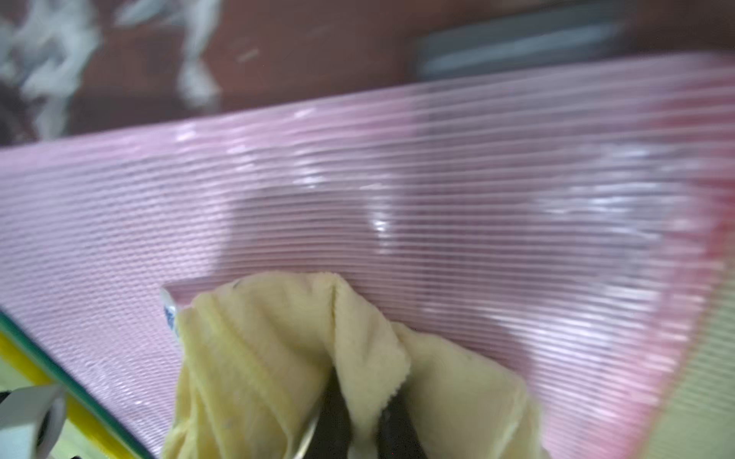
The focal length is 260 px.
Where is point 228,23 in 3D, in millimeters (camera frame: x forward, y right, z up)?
(65, -34, 48)

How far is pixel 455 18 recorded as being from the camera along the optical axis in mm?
55

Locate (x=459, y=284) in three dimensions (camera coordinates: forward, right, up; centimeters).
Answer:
(7.9, 3.0, -1.6)

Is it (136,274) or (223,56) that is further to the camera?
(136,274)

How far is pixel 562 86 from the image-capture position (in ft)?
0.180

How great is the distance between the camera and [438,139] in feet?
0.212

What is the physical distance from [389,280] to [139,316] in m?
0.123

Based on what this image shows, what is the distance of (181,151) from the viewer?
0.271 feet

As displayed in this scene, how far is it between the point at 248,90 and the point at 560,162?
3.20 inches

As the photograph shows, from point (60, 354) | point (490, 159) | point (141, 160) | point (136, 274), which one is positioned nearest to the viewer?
point (490, 159)

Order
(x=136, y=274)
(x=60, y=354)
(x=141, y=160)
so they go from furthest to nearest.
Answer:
(x=60, y=354) > (x=136, y=274) > (x=141, y=160)

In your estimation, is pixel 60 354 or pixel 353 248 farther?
pixel 60 354

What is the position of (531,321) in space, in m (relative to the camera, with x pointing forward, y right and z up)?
(0.079, 0.052, -0.027)

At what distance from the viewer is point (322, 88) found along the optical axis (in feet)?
0.217

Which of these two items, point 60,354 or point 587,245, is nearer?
point 587,245

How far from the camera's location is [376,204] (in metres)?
0.074

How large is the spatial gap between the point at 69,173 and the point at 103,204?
15 millimetres

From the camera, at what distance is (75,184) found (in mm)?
97

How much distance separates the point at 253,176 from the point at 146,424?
0.223m

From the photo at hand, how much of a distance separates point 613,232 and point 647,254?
0.010 meters

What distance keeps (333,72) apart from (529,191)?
5.6cm

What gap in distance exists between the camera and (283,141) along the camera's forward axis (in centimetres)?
7.4

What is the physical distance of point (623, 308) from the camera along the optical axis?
71 mm
